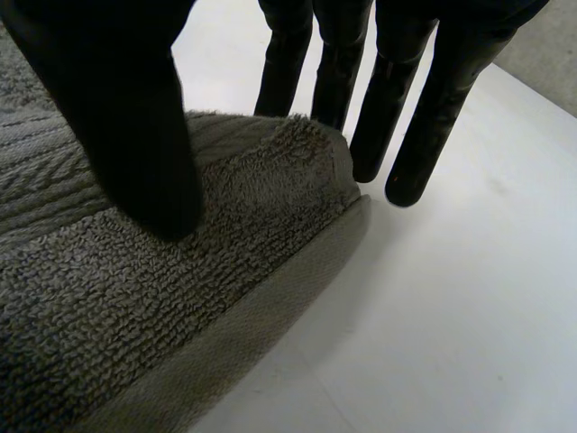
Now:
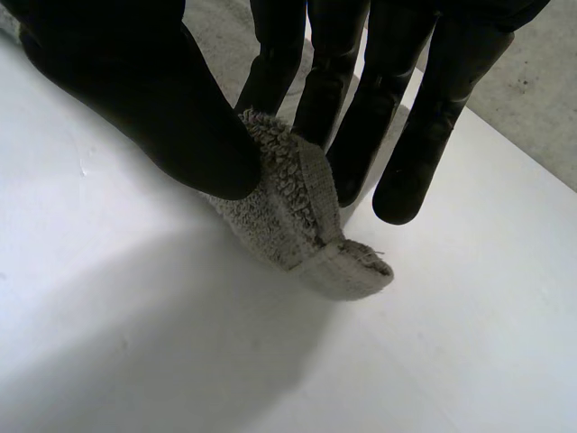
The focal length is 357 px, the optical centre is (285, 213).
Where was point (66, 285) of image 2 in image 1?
out of view
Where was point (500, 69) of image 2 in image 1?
out of view
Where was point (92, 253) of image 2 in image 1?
out of view
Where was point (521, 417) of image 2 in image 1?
out of view
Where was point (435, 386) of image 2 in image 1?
out of view
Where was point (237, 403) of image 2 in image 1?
out of view
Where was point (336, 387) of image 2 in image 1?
out of view
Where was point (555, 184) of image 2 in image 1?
out of view
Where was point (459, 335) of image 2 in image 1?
out of view
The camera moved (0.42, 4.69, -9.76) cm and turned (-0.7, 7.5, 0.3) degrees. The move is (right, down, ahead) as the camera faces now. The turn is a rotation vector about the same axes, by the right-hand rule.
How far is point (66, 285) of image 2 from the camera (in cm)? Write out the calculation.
Match in image 1: out of view, so can't triangulate
Estimated depth ~ 13.5 cm
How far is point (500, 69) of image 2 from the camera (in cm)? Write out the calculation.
Match in image 1: out of view, so can't triangulate
Estimated depth ~ 56.4 cm
